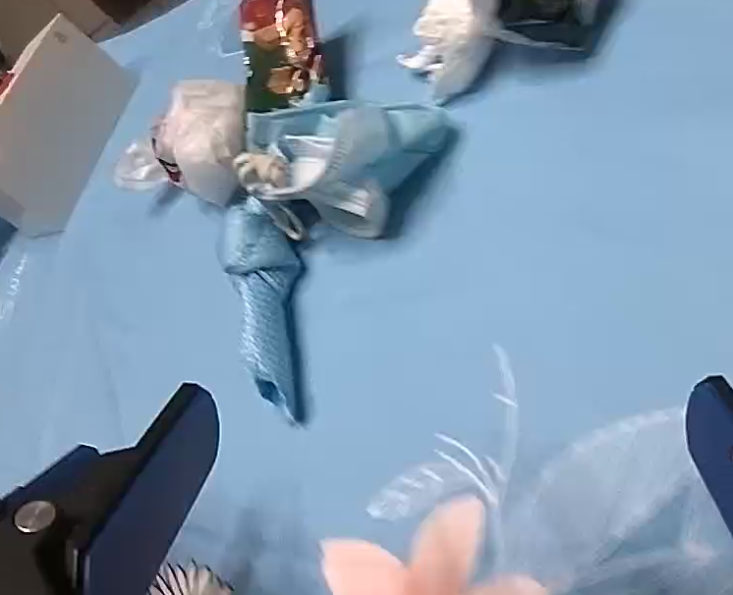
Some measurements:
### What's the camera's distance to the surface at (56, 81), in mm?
499 mm

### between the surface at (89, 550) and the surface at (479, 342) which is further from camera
the surface at (479, 342)

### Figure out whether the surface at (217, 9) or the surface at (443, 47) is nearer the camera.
the surface at (443, 47)

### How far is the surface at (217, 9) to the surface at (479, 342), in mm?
469 mm

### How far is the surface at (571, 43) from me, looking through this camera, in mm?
229 mm

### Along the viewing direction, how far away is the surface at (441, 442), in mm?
205 mm

